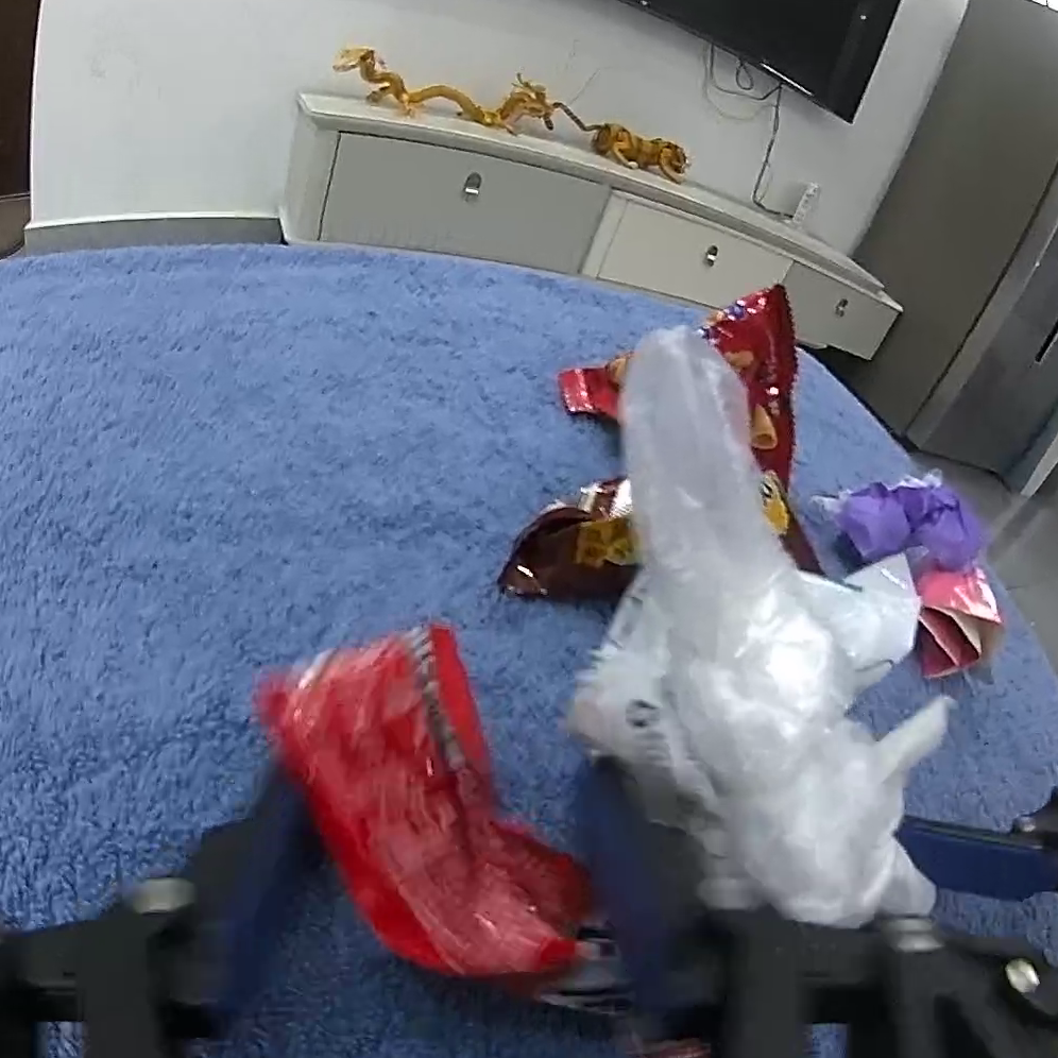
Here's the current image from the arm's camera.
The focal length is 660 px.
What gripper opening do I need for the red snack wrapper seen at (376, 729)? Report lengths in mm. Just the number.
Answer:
32
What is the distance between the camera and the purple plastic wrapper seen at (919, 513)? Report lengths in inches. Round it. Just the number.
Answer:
8
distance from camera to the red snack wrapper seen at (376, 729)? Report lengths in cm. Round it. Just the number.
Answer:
12
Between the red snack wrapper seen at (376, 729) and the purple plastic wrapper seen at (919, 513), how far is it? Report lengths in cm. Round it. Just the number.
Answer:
23
